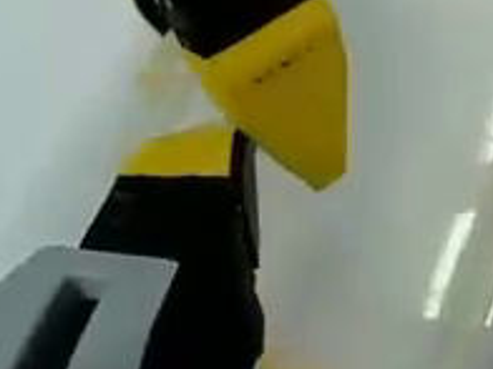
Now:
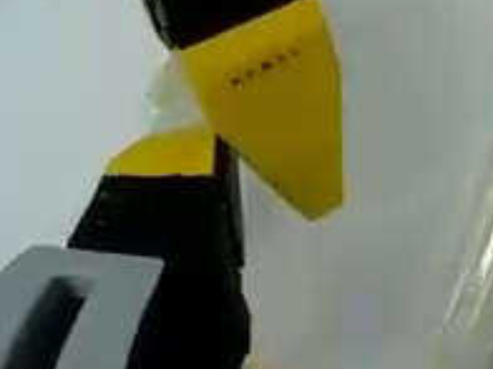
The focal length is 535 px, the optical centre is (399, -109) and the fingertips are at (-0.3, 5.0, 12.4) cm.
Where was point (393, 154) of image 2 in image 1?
[380, 145]
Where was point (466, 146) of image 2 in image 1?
[450, 144]
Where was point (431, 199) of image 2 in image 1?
[420, 189]
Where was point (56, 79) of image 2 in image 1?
[6, 34]
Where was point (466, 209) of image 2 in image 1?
[453, 201]
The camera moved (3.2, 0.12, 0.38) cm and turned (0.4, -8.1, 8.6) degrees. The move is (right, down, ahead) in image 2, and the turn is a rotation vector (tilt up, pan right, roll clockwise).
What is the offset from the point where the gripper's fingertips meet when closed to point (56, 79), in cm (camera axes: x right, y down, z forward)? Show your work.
Same point in image 1: (6, 34)
Lens distortion: too large to triangulate
Estimated depth ≈ 26.2 cm
Right of the camera ≈ -20.9 cm
Down from the camera ≈ 11.5 cm
From the fingertips = (right, down, depth) - fingertips = (-20.9, 11.5, 26.2) - (-0.3, 5.0, 12.4) = (-20.6, 6.5, 13.8) cm
Between the fingers? no
